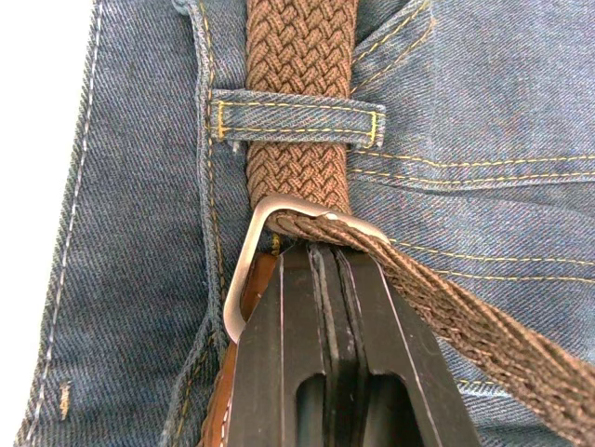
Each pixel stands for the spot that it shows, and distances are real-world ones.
Between the spot at pixel (284, 31) and the spot at pixel (414, 291), the distance is 7 cm.
The estimated distance from the spot at pixel (72, 66) to the spot at pixel (249, 299) is 8 cm.
A string stretched from the spot at pixel (555, 287) to the spot at pixel (454, 311) would measure 6 cm.
